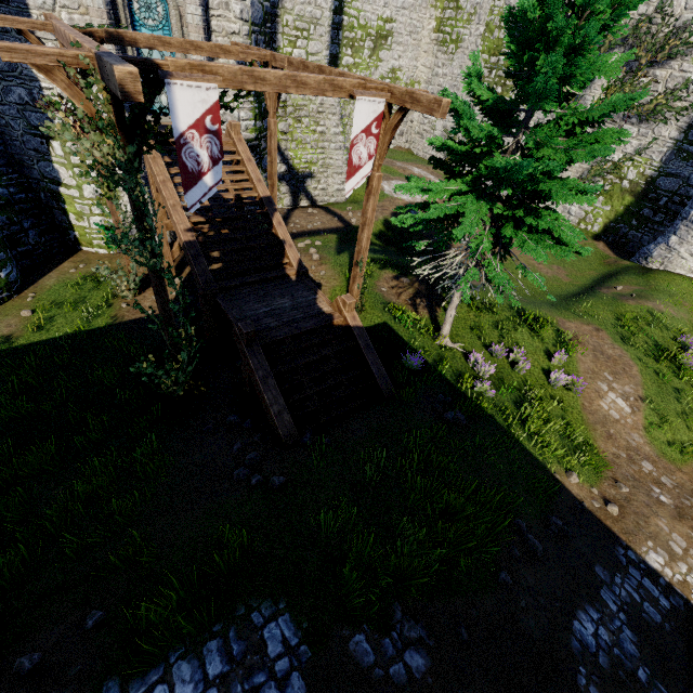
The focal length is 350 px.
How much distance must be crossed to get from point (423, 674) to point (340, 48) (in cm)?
3488

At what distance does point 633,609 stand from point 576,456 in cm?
371

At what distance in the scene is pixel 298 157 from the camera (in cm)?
2025

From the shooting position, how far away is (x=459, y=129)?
8.23 meters

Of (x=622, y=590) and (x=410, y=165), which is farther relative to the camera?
(x=410, y=165)

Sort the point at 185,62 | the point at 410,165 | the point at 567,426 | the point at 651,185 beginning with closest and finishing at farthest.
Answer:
the point at 185,62 < the point at 567,426 < the point at 651,185 < the point at 410,165

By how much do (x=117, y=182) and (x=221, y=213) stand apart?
5.55 meters

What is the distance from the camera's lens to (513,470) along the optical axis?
815 centimetres

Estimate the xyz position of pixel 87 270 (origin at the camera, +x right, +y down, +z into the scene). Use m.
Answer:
(-10.70, -3.15, 14.30)

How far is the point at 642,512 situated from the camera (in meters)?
8.93

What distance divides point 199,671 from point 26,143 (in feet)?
57.4

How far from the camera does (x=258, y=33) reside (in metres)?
14.3

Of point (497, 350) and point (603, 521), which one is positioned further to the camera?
point (497, 350)

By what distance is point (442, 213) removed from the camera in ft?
27.9

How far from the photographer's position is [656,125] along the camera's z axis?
20141 mm

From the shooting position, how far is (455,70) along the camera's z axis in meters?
29.0

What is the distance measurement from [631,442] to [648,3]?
81.5 feet

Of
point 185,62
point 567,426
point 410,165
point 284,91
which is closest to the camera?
point 185,62

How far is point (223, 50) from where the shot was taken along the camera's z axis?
1070 centimetres

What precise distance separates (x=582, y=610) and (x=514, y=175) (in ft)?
28.5

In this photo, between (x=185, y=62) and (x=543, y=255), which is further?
(x=543, y=255)

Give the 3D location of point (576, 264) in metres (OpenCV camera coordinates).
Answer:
(14.26, -5.07, 21.47)

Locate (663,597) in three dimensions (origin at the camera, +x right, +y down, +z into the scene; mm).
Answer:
(6641, 5256, 7266)
